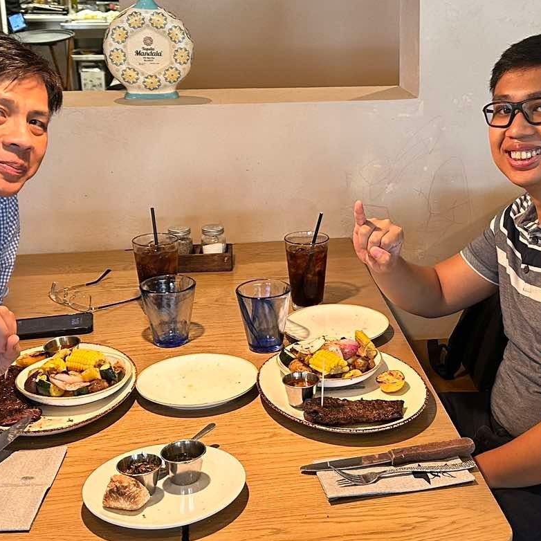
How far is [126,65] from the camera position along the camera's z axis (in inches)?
79.9

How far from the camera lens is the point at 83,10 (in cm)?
676

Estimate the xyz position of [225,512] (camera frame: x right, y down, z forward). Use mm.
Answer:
(-59, 309, 1084)

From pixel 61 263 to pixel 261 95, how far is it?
0.68 m

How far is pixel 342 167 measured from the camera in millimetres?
2139

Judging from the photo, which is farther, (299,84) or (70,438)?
(299,84)

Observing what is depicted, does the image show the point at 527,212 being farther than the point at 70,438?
Yes

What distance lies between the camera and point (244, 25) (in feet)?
12.3

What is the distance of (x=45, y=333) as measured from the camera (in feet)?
4.93

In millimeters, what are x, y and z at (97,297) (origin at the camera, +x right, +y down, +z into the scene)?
(-369, 58, 1749)

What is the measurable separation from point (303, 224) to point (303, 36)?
1.91 meters

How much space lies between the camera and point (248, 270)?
1.89m

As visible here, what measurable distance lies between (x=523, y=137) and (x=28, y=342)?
3.03 feet

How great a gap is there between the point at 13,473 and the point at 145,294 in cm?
42

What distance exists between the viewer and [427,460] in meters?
1.18

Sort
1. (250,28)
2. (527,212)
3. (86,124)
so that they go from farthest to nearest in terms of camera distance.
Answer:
1. (250,28)
2. (86,124)
3. (527,212)

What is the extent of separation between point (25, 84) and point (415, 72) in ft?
3.77

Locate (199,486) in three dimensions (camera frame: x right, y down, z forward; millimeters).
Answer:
(-95, 283, 1105)

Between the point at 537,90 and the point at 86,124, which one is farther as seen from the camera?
the point at 86,124

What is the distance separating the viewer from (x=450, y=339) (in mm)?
2015

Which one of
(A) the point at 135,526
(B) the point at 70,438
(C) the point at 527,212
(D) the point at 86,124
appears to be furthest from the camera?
(D) the point at 86,124

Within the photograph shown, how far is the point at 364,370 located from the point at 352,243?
664 mm

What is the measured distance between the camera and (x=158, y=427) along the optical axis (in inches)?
50.0
